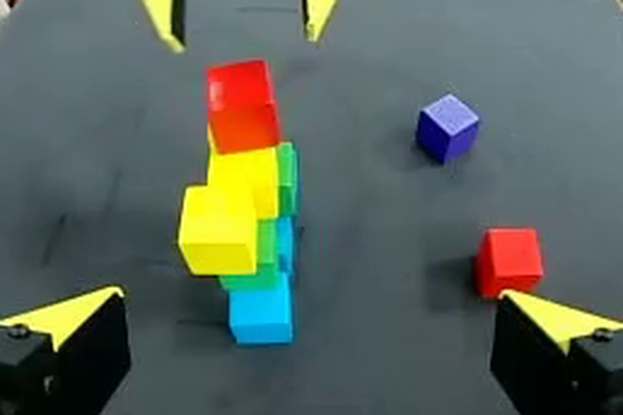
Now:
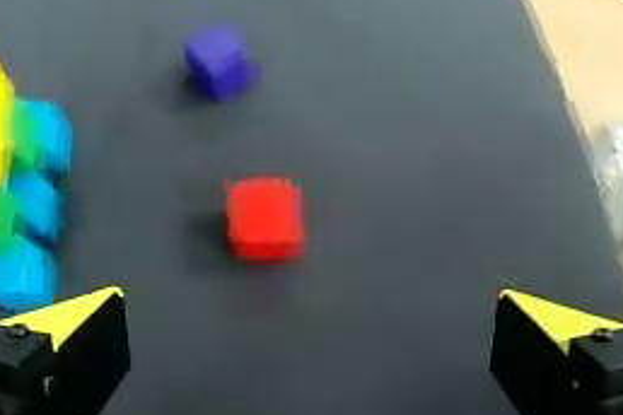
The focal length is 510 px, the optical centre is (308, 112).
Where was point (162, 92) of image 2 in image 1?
[387, 149]
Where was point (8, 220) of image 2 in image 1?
[271, 253]
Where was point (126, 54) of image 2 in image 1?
[345, 114]
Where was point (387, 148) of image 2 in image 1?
[581, 205]
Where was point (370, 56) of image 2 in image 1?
[557, 129]
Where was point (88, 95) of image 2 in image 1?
[312, 148]
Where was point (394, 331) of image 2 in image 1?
hidden
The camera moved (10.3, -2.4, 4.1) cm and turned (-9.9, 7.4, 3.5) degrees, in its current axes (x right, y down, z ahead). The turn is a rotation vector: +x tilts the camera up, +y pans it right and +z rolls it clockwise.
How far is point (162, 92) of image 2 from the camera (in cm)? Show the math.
Same point in image 1: (387, 149)
Lens distortion: small
Corrected for the turn = (387, 149) rotated by (9.9, -7.4, -3.5) degrees = (320, 58)
Disparity in x = 320 - 162 = 158 px
Pixels from centre = 320 - 308 = 12 px
Depth = (focal length · move right - pixels from centre · move ahead) / disparity = (510 · 10.3 - 12 · 4.1) / 158 = (5253 - 49.2) / 158 = 5203.8 / 158 = 32.9 cm
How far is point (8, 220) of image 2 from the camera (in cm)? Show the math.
Same point in image 1: (271, 253)
Lens distortion: too large to triangulate
Depth by eye ≈ 22.1 cm
